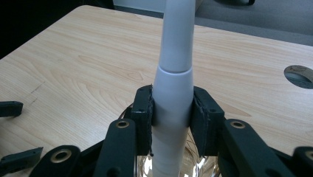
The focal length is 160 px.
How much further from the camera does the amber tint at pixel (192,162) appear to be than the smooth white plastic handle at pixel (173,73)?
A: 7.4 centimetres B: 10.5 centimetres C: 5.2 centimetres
B
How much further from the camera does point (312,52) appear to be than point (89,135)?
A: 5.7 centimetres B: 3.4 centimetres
A
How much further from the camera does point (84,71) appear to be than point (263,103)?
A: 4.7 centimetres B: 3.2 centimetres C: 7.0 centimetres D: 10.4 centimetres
C
